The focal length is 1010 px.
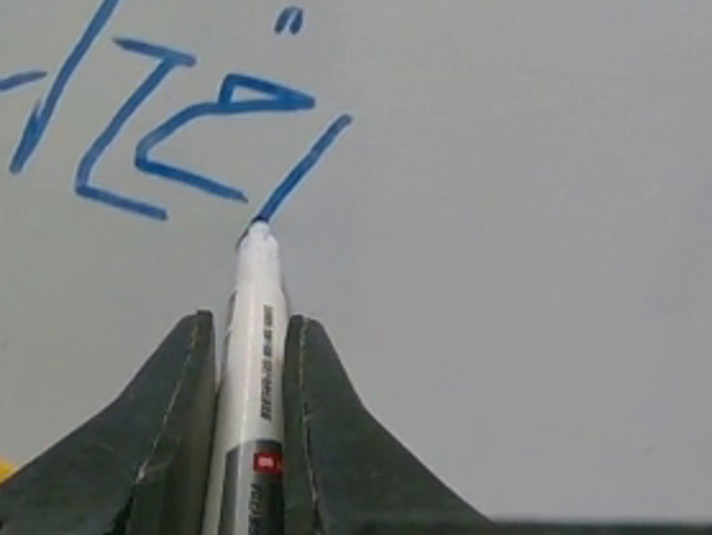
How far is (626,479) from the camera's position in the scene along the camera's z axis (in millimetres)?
218

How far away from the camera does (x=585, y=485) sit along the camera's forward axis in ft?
0.715

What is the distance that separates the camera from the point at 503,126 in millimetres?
201

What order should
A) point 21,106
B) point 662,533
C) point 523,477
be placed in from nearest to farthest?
point 662,533, point 21,106, point 523,477

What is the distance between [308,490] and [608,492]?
0.145 m

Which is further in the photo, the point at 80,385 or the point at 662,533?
the point at 80,385

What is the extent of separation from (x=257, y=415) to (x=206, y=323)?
0.027 metres

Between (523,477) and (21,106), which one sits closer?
(21,106)

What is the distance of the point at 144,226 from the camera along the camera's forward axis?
0.651 feet

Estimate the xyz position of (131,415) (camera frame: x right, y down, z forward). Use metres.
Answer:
(-0.024, 0.016, 0.107)

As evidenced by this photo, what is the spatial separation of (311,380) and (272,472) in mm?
12

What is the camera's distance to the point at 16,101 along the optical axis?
19.1 centimetres

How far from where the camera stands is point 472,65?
19.8 cm

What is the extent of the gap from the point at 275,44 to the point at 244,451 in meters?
0.097

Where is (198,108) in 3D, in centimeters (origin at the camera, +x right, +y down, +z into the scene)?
(-3.1, -3.1, 19.5)

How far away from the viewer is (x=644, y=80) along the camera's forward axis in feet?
0.661

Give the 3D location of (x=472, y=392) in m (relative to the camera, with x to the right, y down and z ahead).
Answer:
(0.024, 0.026, 0.211)

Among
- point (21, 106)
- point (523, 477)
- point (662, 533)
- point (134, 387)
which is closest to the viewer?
point (662, 533)

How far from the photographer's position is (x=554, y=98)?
7.90 inches

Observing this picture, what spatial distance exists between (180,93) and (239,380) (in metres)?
0.079

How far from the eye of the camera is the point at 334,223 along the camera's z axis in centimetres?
20.2

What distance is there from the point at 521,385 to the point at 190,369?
0.340 ft
